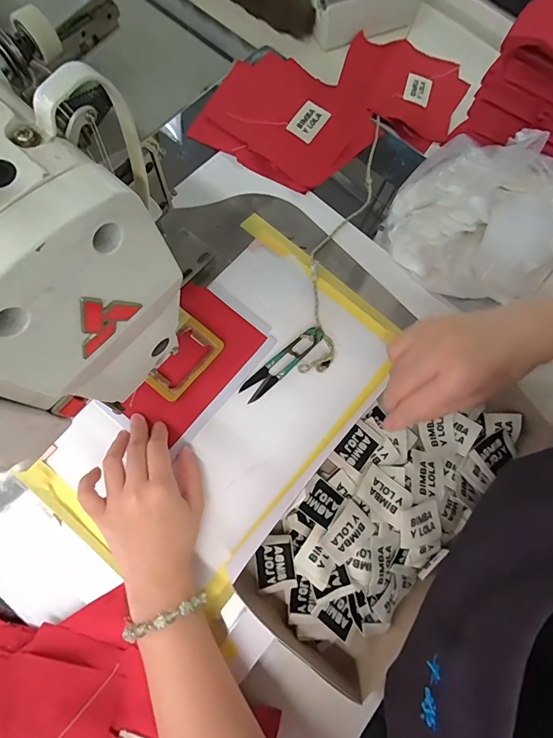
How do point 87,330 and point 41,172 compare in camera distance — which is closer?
point 41,172

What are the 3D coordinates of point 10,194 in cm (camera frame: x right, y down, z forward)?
(-9.6, -6.3, 13.7)

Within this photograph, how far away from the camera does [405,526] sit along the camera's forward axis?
0.33 meters

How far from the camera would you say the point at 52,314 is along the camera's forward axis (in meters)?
0.16

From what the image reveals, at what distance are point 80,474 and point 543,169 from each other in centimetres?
52.5

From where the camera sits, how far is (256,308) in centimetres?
40.9

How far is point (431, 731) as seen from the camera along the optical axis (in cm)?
23.0

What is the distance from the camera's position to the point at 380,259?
419 mm

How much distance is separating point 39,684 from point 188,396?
0.26 meters

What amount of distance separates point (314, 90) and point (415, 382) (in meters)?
0.42

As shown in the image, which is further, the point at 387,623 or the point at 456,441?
the point at 456,441

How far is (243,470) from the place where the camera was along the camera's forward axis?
0.37 meters

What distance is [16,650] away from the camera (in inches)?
12.17

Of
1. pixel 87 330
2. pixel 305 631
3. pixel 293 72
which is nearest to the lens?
pixel 87 330

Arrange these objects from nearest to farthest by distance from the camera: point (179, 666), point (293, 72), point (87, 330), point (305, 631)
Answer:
point (87, 330) → point (179, 666) → point (305, 631) → point (293, 72)

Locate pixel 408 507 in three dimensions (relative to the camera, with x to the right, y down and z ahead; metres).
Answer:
(0.120, 0.126, 0.346)

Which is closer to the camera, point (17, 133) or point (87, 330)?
point (17, 133)

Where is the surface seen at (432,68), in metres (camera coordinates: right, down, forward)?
(0.216, -0.416, 0.526)

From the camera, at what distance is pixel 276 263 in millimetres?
424

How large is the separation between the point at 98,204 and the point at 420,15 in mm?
692

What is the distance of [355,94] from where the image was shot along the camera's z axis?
0.49 metres

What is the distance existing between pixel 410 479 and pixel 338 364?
0.13 meters
